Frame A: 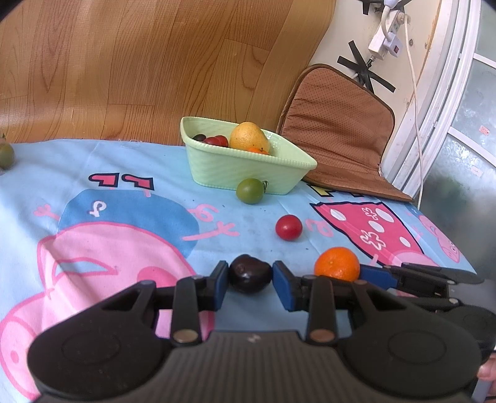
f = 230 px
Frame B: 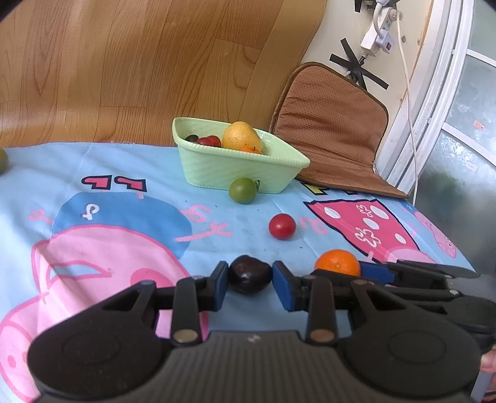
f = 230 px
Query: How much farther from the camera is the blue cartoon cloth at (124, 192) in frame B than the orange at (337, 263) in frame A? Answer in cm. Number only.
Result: 3.9
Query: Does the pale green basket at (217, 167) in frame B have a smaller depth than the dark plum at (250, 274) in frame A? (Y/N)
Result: N
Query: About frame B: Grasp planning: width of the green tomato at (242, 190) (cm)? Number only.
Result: 3.1
